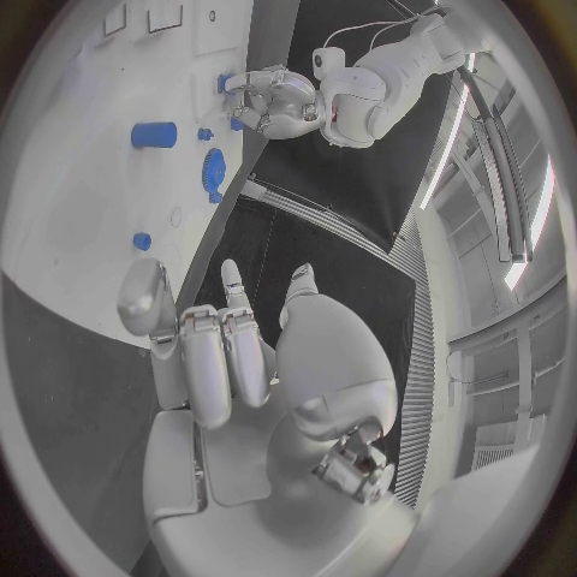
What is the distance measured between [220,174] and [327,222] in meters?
0.949

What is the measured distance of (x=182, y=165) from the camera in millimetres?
163

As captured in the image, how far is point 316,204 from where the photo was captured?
3.457 ft

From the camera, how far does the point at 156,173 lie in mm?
121

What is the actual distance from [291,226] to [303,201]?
0.917 feet

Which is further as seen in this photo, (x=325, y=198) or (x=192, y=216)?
(x=325, y=198)

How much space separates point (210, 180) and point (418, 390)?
1.455m

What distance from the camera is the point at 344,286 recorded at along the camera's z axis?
33.95 inches

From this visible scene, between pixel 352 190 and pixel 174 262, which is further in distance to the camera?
pixel 352 190

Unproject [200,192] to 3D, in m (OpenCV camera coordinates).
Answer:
(-0.137, -0.127, 0.234)

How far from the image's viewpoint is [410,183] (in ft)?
2.814

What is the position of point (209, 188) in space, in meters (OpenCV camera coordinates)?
(-0.123, -0.136, 0.240)

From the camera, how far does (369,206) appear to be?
3.283 ft

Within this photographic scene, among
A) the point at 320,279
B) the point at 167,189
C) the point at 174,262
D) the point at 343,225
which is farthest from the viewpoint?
the point at 343,225

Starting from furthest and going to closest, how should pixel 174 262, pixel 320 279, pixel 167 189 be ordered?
1. pixel 320 279
2. pixel 174 262
3. pixel 167 189

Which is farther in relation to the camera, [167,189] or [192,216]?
[192,216]

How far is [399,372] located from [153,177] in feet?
4.042

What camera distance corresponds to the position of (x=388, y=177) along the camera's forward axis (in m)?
0.875

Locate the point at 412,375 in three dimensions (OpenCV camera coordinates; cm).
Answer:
(91.6, 49.5, 85.9)

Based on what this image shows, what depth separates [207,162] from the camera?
21.3cm

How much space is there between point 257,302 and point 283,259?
0.732 feet

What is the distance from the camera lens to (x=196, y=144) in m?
0.177

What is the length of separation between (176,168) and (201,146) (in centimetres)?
6.6
